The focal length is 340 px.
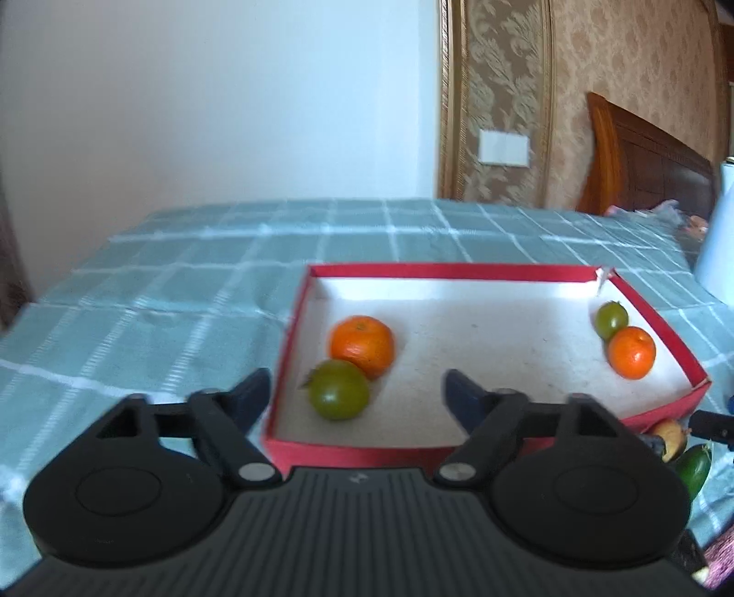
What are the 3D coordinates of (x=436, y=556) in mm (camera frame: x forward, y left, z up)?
(39, -12, -40)

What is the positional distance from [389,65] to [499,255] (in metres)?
0.61

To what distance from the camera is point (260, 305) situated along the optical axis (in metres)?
0.30

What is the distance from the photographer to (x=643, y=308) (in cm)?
24.3

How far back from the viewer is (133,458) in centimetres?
5.5

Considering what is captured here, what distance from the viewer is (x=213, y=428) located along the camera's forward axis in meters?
0.08

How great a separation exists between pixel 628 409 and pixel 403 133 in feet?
2.65

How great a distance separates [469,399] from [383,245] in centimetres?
33.4

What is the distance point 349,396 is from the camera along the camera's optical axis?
0.588 feet

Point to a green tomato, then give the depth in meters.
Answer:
(340, 391), 0.178 meters

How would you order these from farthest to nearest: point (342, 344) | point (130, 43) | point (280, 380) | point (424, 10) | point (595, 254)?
point (424, 10), point (130, 43), point (595, 254), point (342, 344), point (280, 380)

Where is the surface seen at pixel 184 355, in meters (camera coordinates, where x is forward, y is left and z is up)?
(0.240, 0.135, -0.050)

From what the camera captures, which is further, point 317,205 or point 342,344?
point 317,205

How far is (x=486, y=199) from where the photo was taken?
34.22 inches

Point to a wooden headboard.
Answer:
[642,156]

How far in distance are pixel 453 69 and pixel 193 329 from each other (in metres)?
0.78

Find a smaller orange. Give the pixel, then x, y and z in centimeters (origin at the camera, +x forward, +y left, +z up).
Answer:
(631, 352), at (19.4, -20.7, -4.6)

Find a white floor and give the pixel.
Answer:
(474,344)

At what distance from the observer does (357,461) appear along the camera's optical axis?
0.14 m

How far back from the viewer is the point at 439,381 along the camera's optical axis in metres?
0.22

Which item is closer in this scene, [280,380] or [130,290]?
[280,380]
